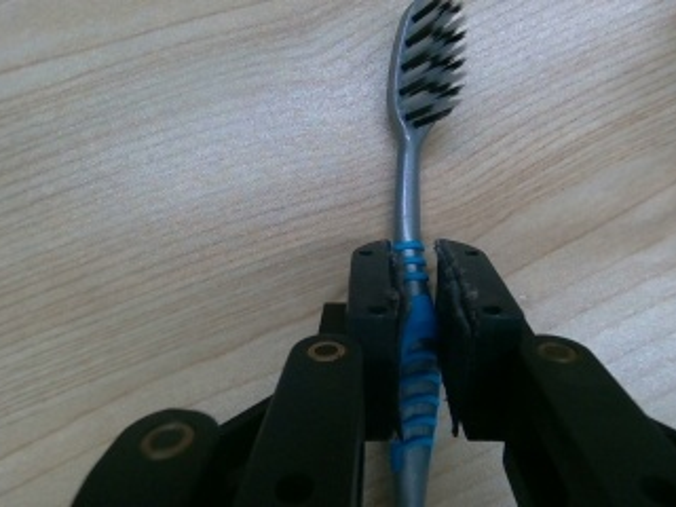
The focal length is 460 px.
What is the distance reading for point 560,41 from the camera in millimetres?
110

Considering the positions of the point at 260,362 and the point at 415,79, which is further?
the point at 260,362

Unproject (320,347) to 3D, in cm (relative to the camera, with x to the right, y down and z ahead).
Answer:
(-0.3, 1.5, 7.2)

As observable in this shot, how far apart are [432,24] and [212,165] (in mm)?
61

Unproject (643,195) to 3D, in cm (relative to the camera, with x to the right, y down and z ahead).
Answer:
(7.5, -1.4, 10.7)

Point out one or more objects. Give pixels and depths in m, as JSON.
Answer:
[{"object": "light wooden table", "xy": [134, 212], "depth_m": 0.117}]

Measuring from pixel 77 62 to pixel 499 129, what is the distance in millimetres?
107

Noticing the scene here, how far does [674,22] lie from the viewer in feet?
0.354

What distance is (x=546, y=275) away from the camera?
0.355ft

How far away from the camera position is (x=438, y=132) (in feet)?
0.366

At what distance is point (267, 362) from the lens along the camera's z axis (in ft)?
0.370

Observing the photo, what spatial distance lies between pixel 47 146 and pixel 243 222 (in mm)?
53

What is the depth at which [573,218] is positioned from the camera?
10.8cm

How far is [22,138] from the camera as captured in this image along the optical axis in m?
0.120

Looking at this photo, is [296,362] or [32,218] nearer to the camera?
[296,362]

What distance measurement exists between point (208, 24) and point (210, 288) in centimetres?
6.6

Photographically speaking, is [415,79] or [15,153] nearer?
[415,79]

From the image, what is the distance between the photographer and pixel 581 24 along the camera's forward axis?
11.0 cm
